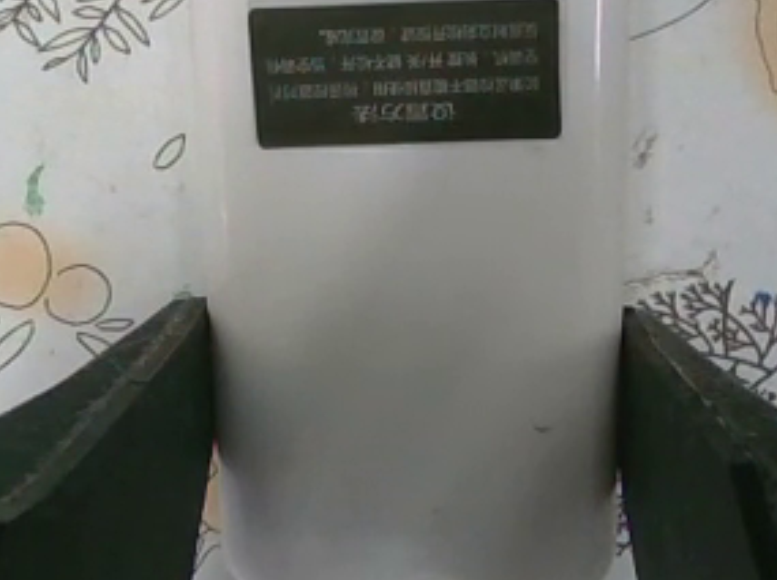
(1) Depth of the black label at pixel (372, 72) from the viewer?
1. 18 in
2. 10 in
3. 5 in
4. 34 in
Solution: 3.
